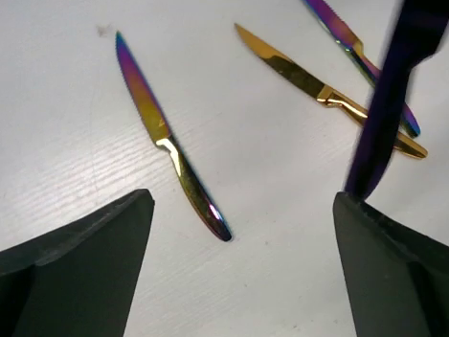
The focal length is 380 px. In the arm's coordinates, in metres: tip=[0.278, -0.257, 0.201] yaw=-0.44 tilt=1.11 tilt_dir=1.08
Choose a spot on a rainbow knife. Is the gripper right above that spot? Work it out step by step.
Rainbow knife: at (167, 139)
Spot straight below the gripper: (229, 222)
Error right in the image ~ -0.057 m
Error up in the image ~ 0.072 m
Image right, in the arm's axes = (cos(yaw), sin(yaw)) = (cos(-0.44), sin(-0.44)) = (0.905, -0.426)
Image up, in the arm's axes = (-sin(yaw), cos(yaw)) = (0.426, 0.905)
Move = error right * image right + error up * image up = -0.057 * (0.905, -0.426) + 0.072 * (0.426, 0.905) = (-0.021, 0.089) m
Target = tip + move = (0.278, -0.257) + (-0.021, 0.089) = (0.257, -0.168) m
Length of the move = sqrt((-0.021)**2 + 0.089**2) = 0.091 m
Lined up (within 0.02 m)? 0.091 >= 0.02, so no
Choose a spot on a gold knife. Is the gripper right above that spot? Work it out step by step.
Gold knife: at (323, 91)
Spot straight below the gripper: (229, 222)
Error right in the image ~ 0.085 m
Error up in the image ~ 0.121 m
Image right, in the arm's axes = (cos(yaw), sin(yaw)) = (cos(-0.44), sin(-0.44)) = (0.905, -0.426)
Image up, in the arm's axes = (-sin(yaw), cos(yaw)) = (0.426, 0.905)
Move = error right * image right + error up * image up = 0.085 * (0.905, -0.426) + 0.121 * (0.426, 0.905) = (0.128, 0.073) m
Target = tip + move = (0.278, -0.257) + (0.128, 0.073) = (0.406, -0.184) m
Length of the move = sqrt(0.128**2 + 0.073**2) = 0.147 m
Lined up (within 0.02 m)? 0.147 >= 0.02, so no
